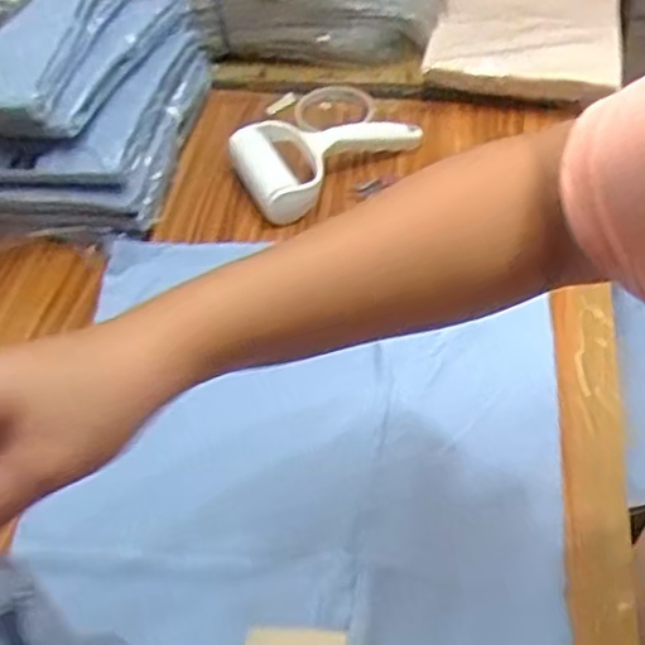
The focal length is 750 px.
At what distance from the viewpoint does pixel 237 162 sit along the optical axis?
31.03 inches

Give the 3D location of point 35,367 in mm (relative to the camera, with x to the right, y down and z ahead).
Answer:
(-99, 16, 261)

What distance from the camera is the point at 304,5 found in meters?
0.88

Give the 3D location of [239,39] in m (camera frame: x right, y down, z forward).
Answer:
(-0.093, -0.316, 0.897)

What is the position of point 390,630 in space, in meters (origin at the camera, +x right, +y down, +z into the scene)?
(0.042, 0.191, 0.443)

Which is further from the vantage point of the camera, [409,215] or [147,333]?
[409,215]

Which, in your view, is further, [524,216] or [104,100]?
[104,100]

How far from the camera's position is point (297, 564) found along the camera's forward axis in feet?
1.61

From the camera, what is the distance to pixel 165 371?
0.920 feet

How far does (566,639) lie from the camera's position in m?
0.44

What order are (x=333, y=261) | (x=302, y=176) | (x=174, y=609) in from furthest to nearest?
(x=302, y=176), (x=174, y=609), (x=333, y=261)

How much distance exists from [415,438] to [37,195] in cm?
41.4

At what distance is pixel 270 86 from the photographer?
90.9cm

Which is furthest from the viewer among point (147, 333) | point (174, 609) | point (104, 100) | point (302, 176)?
point (302, 176)

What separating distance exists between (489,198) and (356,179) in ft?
1.44

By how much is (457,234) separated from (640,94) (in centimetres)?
9.4

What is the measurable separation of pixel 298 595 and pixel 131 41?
1.856 feet

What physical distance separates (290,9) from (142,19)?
0.17 m

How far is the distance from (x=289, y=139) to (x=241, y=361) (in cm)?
50.7

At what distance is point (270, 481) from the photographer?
540 mm

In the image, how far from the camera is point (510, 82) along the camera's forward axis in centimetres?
82.1

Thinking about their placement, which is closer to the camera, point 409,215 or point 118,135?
point 409,215

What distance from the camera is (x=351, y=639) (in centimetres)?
44.2
